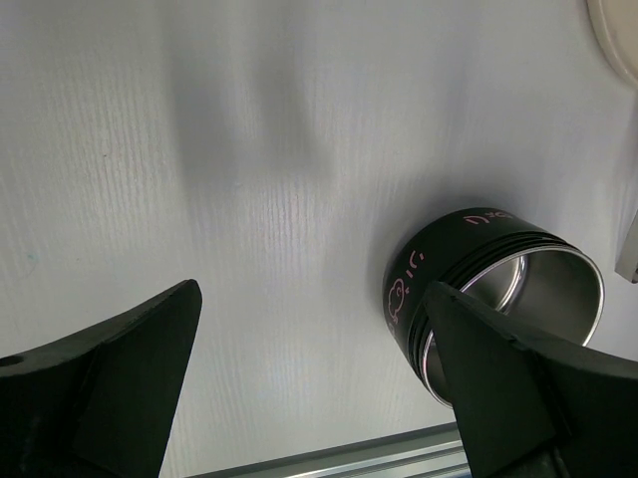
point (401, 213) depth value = 24.0 centimetres
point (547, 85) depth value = 22.8 centimetres
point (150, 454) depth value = 10.4 centimetres
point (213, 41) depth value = 17.5 centimetres
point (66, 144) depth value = 17.8 centimetres
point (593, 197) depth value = 27.6 centimetres
